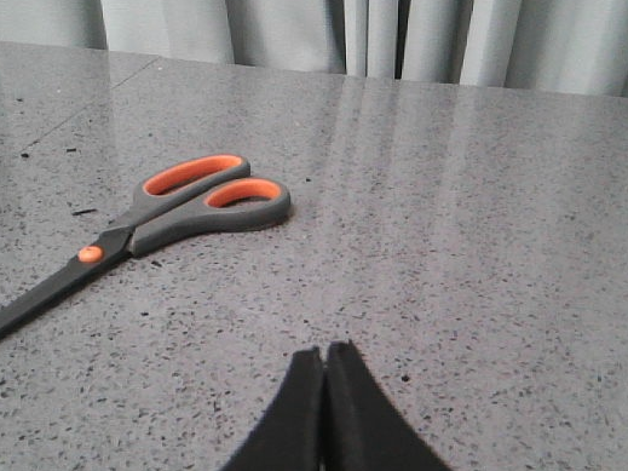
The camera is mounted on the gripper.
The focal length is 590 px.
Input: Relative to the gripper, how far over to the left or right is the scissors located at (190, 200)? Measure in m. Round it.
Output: Left by 0.07 m.
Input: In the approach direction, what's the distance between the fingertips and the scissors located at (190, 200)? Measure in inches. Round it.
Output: 8 in.
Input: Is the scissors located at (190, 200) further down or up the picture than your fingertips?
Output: Up.
